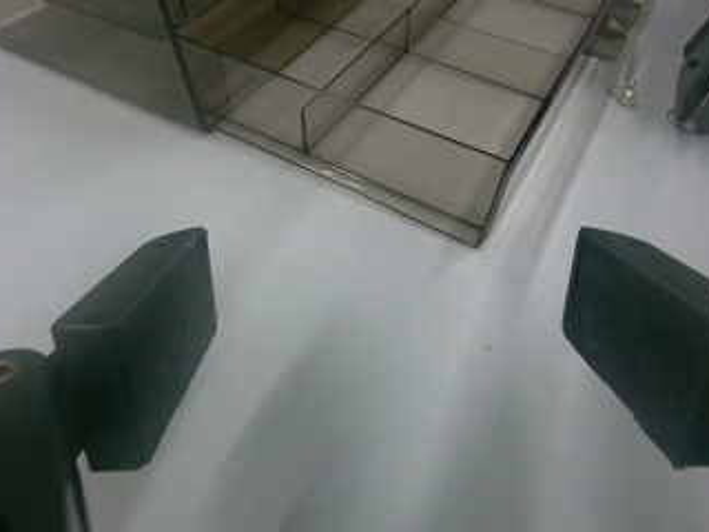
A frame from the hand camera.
The extra depth of the surface at <165, 182> over the surface at <284, 411> is 46 mm.
Relative to the camera, the surface at <419, 466> sits at a depth of 105 mm.
The surface at <331, 426> has a depth from the camera of 111 mm.
